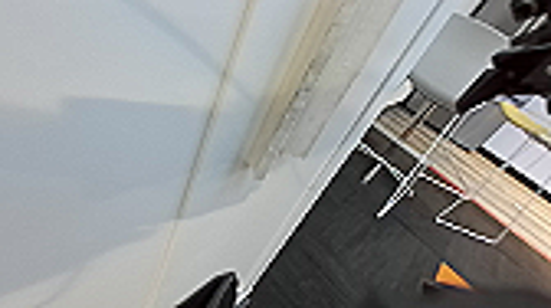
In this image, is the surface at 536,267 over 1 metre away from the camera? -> Yes
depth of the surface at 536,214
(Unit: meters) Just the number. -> 2.67
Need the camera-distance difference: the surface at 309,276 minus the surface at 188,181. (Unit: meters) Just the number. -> 1.05
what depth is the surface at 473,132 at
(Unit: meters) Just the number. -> 3.21
